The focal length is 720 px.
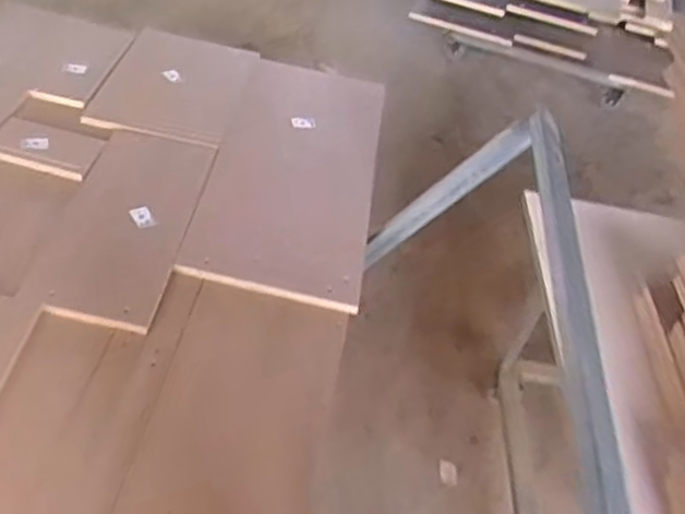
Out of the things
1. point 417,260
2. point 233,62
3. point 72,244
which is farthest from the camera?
point 417,260

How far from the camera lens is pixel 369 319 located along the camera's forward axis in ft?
7.534

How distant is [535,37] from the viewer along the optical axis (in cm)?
268.0

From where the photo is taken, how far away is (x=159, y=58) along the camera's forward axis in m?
1.978

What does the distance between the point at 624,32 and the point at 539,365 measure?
1.497 metres

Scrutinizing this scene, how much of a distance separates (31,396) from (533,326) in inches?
45.48

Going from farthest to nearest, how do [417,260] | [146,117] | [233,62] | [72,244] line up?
[417,260] → [233,62] → [146,117] → [72,244]

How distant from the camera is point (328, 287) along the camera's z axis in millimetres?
1487

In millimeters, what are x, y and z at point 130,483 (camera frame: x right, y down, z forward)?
(-328, 351, 1081)

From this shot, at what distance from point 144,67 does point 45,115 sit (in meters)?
0.343

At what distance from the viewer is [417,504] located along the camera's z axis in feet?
5.602

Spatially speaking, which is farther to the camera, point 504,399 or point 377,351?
point 377,351

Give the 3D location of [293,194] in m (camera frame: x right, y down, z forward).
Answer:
(-0.111, -0.139, 1.612)

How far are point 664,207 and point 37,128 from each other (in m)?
2.004

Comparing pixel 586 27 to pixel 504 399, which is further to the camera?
pixel 586 27

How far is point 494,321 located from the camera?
83.00 inches

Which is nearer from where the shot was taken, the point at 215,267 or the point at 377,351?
the point at 215,267

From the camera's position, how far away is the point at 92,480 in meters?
1.079

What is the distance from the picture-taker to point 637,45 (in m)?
2.661

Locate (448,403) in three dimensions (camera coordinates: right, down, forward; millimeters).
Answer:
(281, 395, 1997)

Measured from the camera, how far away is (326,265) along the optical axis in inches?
58.99

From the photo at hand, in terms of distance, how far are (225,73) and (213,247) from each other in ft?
2.364

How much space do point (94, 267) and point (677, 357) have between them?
105.5 cm
